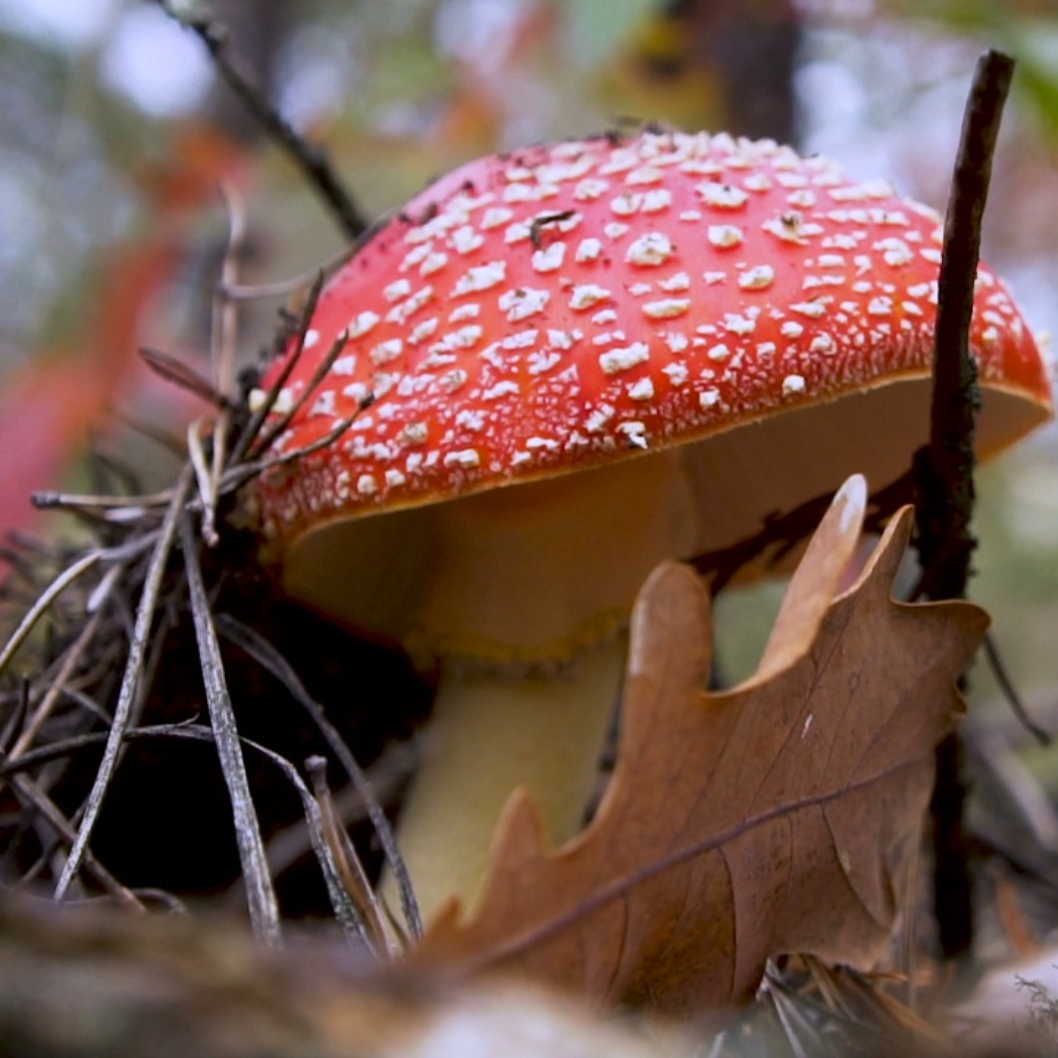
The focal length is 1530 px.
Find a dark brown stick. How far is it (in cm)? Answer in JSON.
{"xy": [952, 466], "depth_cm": 20.4}
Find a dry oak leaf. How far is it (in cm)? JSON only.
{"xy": [738, 794], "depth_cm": 17.9}
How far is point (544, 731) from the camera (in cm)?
25.4
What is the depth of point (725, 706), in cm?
17.2
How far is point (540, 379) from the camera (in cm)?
19.7
